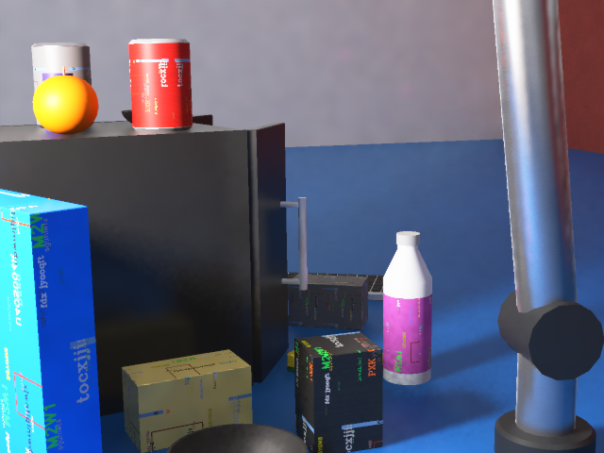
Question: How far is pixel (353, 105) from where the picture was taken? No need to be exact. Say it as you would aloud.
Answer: four hundred fifty-two centimetres

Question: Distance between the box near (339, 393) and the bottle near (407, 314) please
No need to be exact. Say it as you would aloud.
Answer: twenty-two centimetres

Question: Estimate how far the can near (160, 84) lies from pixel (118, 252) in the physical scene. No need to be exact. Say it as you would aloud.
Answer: twenty-one centimetres

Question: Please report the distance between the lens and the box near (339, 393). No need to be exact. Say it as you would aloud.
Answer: eighty-nine centimetres

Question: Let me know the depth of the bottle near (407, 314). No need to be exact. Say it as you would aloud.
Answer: one hundred eight centimetres

